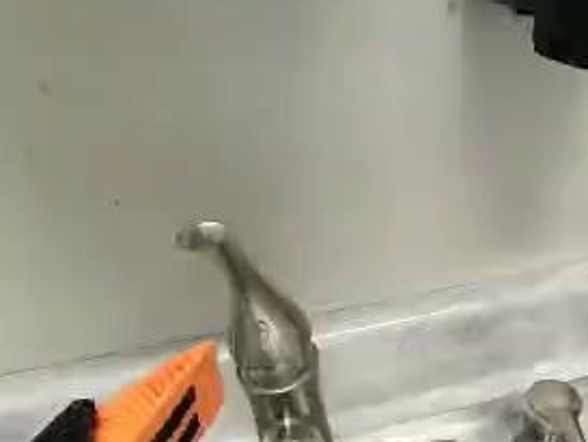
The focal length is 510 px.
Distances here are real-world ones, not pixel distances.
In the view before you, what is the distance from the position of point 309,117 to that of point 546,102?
0.557 feet

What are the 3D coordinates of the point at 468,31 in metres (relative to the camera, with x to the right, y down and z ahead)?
(0.111, -0.122, 0.316)

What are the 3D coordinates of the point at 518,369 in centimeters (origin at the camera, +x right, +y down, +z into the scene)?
(20.7, 14.0, 44.6)

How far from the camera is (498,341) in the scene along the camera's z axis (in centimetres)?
43.1

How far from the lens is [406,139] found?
35.4 centimetres

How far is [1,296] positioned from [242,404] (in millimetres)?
182

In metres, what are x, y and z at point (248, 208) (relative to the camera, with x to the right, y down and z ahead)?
(-0.029, -0.008, 0.375)

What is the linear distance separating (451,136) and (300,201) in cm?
11.7

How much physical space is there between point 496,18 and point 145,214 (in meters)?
0.262

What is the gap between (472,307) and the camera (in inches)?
16.37

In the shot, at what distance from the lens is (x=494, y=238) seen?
0.406 m

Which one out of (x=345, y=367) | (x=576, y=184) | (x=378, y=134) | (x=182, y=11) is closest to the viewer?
(x=182, y=11)

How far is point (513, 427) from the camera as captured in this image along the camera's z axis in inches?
16.00

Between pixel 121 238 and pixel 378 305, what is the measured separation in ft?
0.646

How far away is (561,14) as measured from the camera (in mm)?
231

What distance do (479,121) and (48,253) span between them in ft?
0.990

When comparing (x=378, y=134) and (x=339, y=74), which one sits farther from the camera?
(x=378, y=134)

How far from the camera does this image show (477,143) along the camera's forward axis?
0.359 metres

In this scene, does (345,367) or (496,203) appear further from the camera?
(345,367)

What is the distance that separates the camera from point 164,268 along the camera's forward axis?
0.395 meters

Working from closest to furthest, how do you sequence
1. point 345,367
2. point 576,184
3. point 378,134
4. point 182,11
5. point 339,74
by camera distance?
point 182,11
point 339,74
point 378,134
point 576,184
point 345,367

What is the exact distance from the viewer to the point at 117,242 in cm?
38.1

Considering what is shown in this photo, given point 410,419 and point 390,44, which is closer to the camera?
point 390,44
